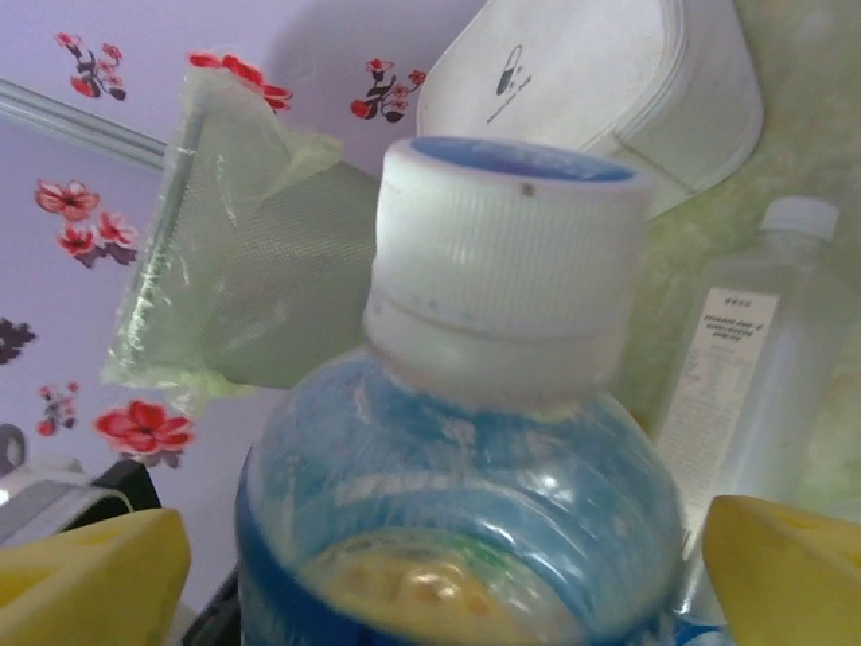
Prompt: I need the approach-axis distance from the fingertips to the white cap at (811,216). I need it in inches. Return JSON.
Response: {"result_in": 6.9}

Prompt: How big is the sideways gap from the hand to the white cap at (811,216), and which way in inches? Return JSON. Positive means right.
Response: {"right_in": 6.9}

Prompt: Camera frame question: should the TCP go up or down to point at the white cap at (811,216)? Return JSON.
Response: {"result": "up"}

